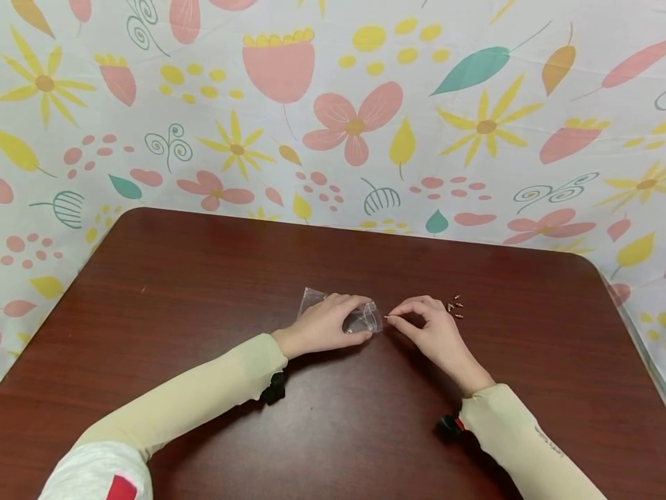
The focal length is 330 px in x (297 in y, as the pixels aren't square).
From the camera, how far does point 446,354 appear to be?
449 millimetres

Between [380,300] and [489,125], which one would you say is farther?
[380,300]

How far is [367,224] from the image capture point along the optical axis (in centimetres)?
69.3

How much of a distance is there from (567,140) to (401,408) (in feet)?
1.517

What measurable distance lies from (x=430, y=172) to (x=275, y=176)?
0.260 meters

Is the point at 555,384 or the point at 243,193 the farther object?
the point at 243,193

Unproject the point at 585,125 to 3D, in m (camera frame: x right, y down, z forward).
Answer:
(0.303, -0.167, 0.422)

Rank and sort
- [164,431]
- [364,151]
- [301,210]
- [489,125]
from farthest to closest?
[301,210] > [364,151] > [489,125] > [164,431]

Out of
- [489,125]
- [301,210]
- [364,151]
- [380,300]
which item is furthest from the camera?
[301,210]

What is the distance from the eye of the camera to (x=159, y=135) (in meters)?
0.543

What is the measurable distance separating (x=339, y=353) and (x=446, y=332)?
0.568ft

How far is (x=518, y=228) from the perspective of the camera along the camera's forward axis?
0.654 m

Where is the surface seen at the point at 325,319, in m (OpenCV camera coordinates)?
(-0.012, 0.115, 0.493)

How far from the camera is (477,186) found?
0.548m

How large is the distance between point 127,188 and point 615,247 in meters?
0.980

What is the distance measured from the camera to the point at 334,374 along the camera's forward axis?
1.690ft

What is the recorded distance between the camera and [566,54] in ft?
1.187

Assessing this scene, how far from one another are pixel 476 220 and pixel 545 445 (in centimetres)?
39.0

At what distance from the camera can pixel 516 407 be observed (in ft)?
1.349

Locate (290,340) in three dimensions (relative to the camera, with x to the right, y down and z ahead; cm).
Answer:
(-5.9, 13.9, 45.3)

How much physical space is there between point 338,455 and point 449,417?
6.28 inches

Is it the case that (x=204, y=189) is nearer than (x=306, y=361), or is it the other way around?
(x=306, y=361)

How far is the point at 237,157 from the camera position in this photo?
1.775ft
